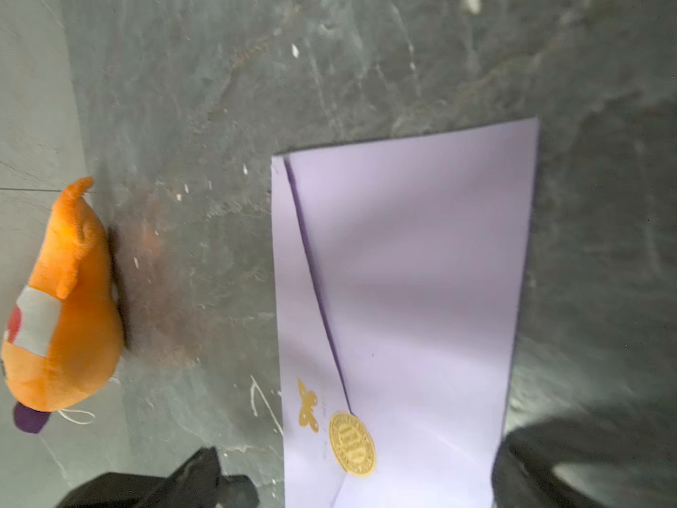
how far is the hand from the orange plush toy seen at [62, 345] at the finger tips
A: 18.6 centimetres B: 34.9 centimetres
B
left/right + up/down from the tool axis to the envelope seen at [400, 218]
A: 1.2 centimetres to the right; 5.9 centimetres down B: 1.2 centimetres to the right; 5.9 centimetres up
B
What's the lateral misalignment of the gold seal seen at [350, 440] relative to the jaws? Give it in centimeters.
0.5 centimetres to the left
